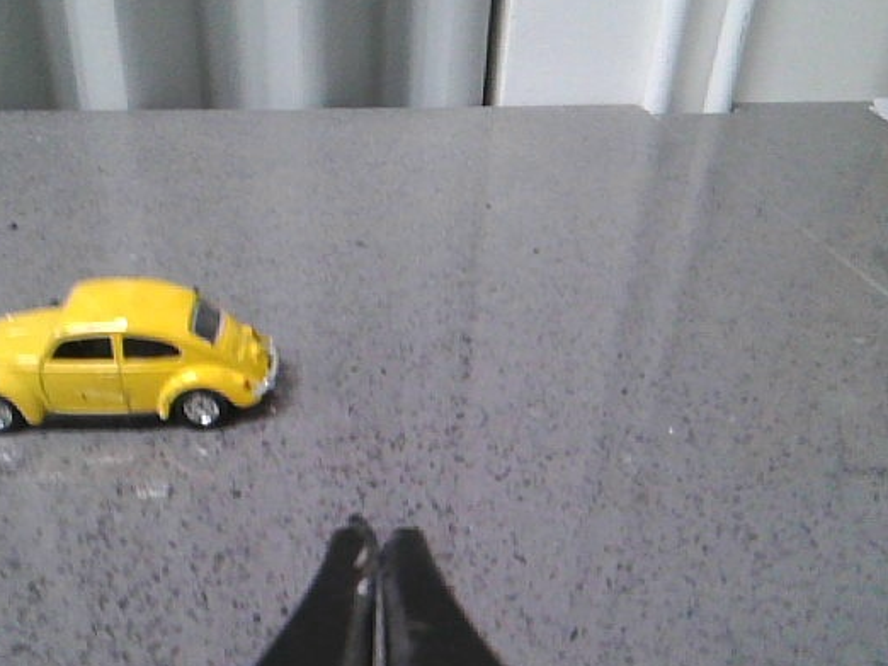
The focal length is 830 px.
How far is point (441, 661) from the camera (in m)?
0.080
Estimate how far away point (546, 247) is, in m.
0.424
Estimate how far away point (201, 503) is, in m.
0.262
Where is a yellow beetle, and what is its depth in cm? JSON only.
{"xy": [131, 343], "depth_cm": 27.9}
